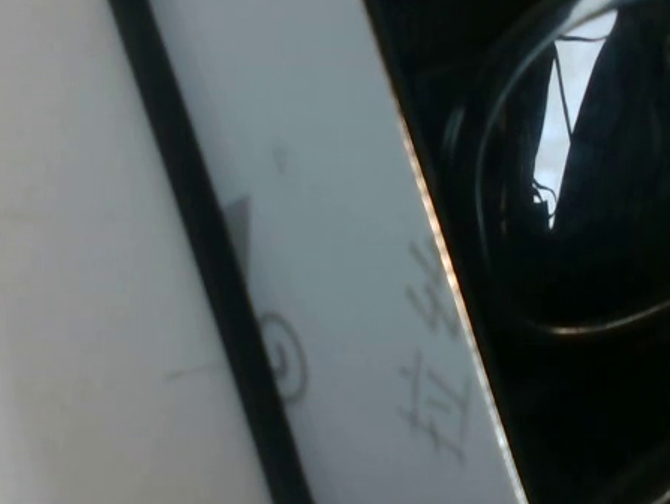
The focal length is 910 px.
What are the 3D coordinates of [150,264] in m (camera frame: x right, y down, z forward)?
(-0.020, 0.001, 0.096)

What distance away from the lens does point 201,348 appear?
0.098 meters

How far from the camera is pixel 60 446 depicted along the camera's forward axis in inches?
3.47

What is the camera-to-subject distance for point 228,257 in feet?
0.321

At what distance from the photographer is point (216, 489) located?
9.6 centimetres

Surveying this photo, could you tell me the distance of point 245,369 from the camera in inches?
3.86

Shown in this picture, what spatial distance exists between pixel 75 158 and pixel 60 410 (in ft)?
0.084

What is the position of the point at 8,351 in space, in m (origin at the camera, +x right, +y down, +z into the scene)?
(-0.031, 0.010, 0.087)

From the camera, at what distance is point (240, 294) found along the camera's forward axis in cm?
9.8

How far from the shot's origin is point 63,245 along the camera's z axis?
9.2cm

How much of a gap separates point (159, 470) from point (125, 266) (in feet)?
0.070

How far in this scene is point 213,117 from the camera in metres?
0.092

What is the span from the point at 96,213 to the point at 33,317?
0.49 inches

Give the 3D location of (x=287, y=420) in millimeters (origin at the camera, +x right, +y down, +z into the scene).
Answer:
(-5, 19, 99)

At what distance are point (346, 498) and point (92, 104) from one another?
4.9cm

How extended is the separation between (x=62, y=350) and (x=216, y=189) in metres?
0.023

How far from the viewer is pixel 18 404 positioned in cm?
8.7
